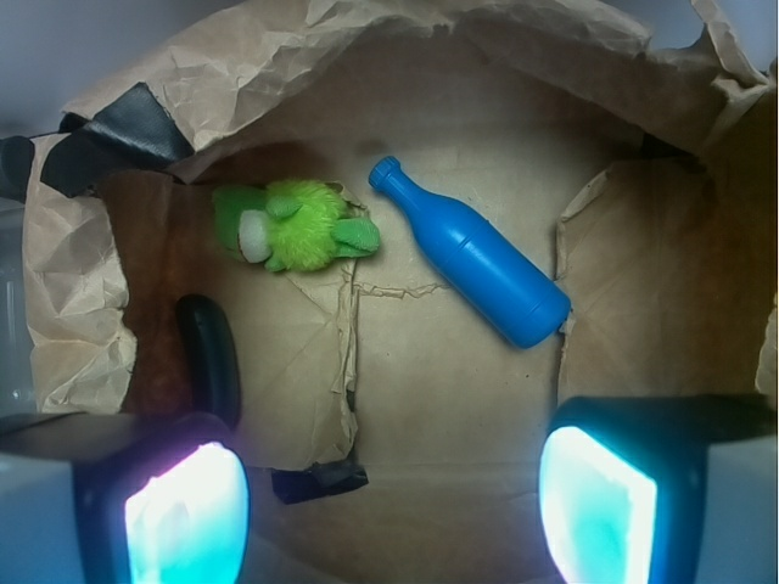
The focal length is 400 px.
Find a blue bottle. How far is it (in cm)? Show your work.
Location: (509, 291)
Edges: (380, 161), (552, 333)
Size in the image = √((552 − 380)² + (333 − 161)²) = 243 px
Physical size ≈ 11.4 cm
Depth = focal length × physical size / size in the image = 400 × 11.4 / 243 = 18.8 cm
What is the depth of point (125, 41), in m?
0.229
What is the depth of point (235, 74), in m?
0.111
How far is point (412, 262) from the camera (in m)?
0.208
